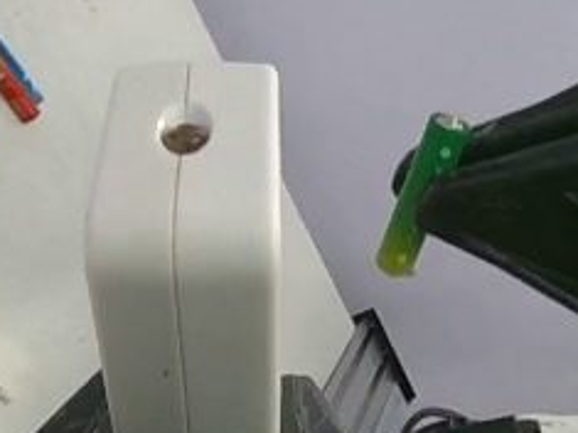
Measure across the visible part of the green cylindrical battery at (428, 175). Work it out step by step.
Physical span ≈ 4.3 cm
Edges: (387, 274), (454, 115)
Span in the image = √((454 − 387)² + (274 − 115)²) = 173 px
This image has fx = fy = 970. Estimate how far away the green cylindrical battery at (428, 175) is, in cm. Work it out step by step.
Distance = focal length × physical span / span in the image = 970 × 4.3 / 173 = 24.1 cm
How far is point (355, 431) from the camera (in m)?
0.750
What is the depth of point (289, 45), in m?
0.816
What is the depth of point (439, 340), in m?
0.866
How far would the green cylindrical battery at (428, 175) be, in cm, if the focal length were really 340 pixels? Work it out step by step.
Distance = focal length × physical span / span in the image = 340 × 4.3 / 173 = 8.5 cm
